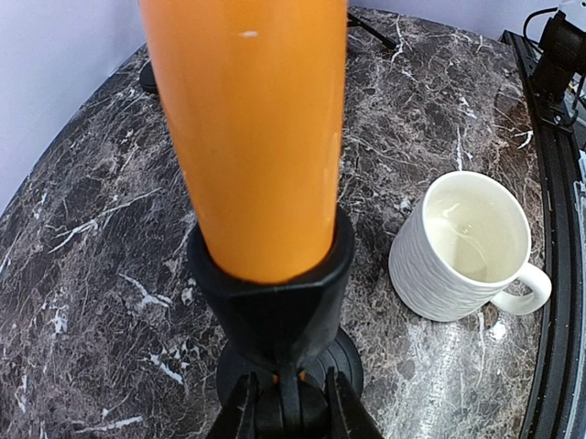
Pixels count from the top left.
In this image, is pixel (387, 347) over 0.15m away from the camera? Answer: yes
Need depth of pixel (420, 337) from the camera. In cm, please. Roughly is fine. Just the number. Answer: 23
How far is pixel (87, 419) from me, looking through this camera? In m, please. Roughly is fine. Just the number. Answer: 0.22
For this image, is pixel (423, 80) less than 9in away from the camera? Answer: no
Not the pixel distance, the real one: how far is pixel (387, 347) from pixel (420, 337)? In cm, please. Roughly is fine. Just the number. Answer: 3
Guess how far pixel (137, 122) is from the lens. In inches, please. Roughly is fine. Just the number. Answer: 16
